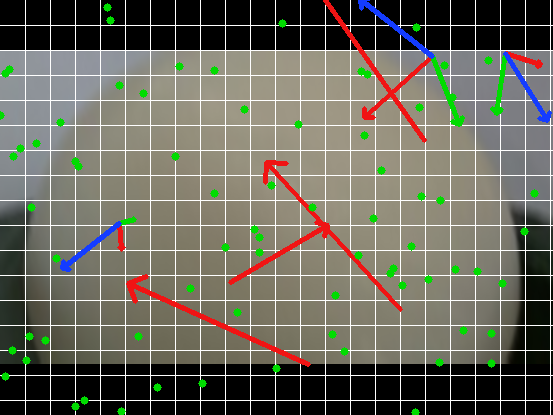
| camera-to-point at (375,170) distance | 7.0cm |
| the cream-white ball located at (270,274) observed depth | 6.7cm |
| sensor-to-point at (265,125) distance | 6.9cm |
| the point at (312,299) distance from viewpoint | 6.7cm |
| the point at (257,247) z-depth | 6.7cm |
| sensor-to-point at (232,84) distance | 7.0cm |
